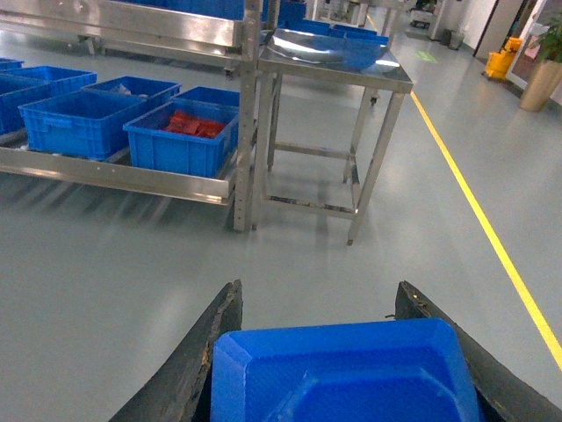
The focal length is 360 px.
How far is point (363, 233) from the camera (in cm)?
179.8
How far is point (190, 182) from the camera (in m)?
1.326
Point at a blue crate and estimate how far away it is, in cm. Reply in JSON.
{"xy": [156, 149], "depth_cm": 129.1}
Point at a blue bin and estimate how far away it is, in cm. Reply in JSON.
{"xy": [400, 371], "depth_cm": 6.2}
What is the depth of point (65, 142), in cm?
130.9
